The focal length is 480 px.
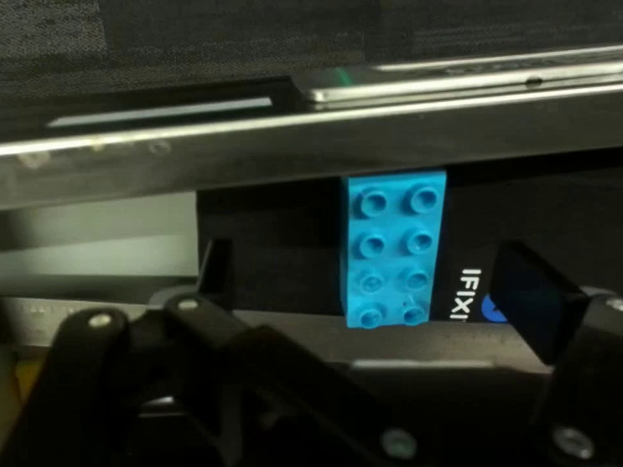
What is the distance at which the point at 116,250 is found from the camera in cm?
21.1

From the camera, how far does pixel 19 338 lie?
0.203m

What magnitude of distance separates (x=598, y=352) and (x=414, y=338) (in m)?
0.127

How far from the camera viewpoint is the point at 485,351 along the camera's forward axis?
0.742ft

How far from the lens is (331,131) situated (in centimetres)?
13.8

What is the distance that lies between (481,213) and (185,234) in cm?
12.5

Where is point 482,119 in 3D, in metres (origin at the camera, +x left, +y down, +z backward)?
(-0.050, -0.033, -0.144)

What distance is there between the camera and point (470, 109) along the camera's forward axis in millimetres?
142

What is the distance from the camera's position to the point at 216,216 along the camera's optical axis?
18.7 centimetres

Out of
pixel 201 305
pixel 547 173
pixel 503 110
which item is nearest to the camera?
pixel 201 305

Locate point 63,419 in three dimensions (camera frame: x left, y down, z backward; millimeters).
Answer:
(41, 31, -76)

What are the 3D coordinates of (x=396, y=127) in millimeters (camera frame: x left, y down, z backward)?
(-24, -31, -141)

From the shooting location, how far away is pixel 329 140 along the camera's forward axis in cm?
13.9

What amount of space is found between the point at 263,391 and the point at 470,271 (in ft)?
0.476

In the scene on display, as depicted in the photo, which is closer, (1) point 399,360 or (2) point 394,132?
(2) point 394,132

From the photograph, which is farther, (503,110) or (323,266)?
(323,266)

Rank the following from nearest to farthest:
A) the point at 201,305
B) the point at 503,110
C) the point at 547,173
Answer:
the point at 201,305
the point at 503,110
the point at 547,173

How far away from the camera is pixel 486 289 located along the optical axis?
21.1 centimetres

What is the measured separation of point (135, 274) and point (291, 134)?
0.120 meters

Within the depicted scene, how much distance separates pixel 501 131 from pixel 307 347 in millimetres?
122

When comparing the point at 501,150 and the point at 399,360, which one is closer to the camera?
the point at 501,150

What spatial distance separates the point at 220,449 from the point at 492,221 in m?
0.144

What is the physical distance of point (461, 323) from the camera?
21.8cm
